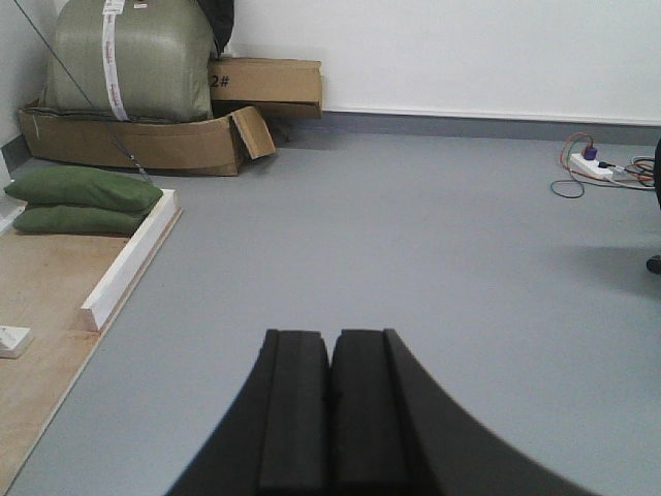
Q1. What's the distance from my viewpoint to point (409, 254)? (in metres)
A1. 1.72 meters.

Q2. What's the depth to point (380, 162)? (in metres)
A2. 2.32 meters.

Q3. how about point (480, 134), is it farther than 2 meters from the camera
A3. Yep.

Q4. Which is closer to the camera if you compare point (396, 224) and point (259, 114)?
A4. Point (396, 224).

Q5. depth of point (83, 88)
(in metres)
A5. 1.96 meters.

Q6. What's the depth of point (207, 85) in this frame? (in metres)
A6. 2.08 meters.

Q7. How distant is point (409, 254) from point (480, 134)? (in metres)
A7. 1.13 meters.

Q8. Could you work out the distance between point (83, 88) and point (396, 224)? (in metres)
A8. 1.29 meters.

